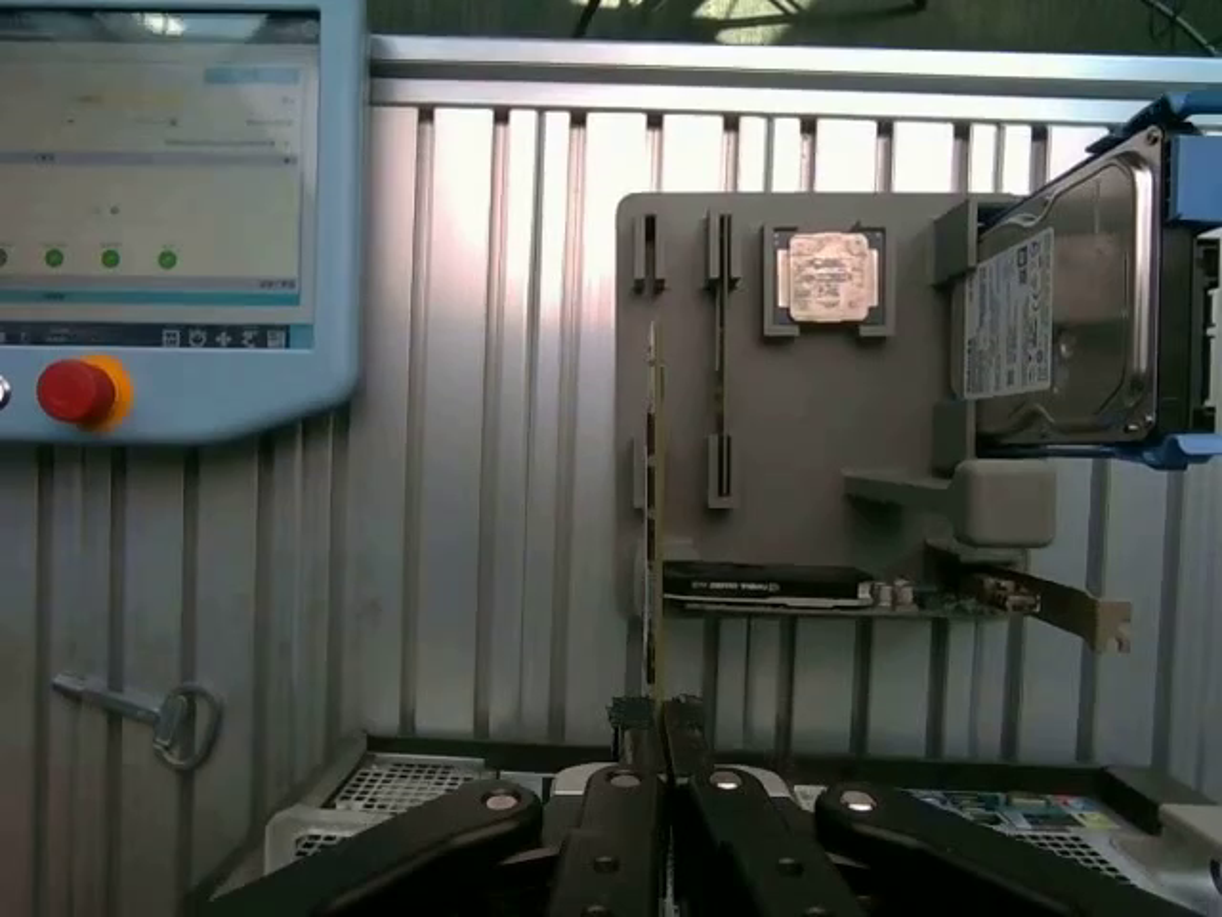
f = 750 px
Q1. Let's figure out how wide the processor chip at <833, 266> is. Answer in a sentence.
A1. A gripper closing on the processor chip at <833, 266> needs an opening of about 4.3 cm.

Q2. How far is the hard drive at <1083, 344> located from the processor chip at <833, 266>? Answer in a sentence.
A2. In the real scene, the hard drive at <1083, 344> and the processor chip at <833, 266> are separated by 12.9 cm, point to point.

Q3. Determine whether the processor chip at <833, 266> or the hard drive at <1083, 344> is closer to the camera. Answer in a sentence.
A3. Between the hard drive at <1083, 344> and the processor chip at <833, 266>, the nearer to the camera turns out to be the hard drive.

